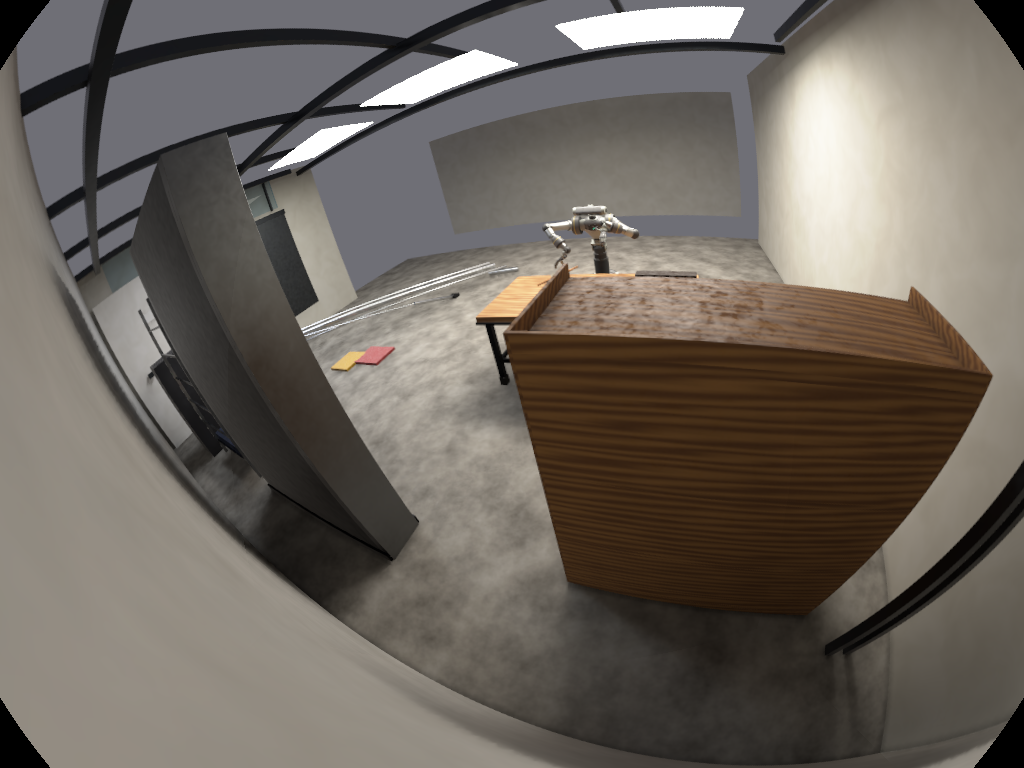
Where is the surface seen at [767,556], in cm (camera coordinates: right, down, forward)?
(97.2, 65.6, 102.7)

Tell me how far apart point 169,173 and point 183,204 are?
6.01 inches

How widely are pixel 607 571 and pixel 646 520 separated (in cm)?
55.4

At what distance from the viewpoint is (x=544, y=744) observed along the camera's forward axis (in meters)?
0.64

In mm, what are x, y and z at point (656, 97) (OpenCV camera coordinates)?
(3530, -6999, 6396)

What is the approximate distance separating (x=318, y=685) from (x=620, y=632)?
1.70 meters

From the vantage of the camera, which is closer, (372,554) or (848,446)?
(848,446)

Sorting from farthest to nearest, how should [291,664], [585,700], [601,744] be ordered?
[585,700]
[601,744]
[291,664]

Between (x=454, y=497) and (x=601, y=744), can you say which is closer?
(x=601, y=744)

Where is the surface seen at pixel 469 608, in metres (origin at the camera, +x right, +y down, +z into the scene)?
(-0.241, 1.274, 1.774)

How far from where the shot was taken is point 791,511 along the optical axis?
0.86 meters

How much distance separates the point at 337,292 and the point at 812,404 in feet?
26.72

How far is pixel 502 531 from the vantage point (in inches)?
85.75

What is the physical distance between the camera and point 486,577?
6.318 feet

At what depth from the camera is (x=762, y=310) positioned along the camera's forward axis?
86.6cm

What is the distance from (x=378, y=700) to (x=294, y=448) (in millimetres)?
1509

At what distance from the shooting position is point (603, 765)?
19.60 inches

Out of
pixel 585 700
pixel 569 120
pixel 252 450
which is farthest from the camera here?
pixel 569 120

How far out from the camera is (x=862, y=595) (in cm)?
107.3

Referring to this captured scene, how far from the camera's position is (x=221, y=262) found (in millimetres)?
1068

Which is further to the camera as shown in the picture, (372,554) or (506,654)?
(372,554)

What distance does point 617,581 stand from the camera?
1572mm

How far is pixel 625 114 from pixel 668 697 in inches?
406.51
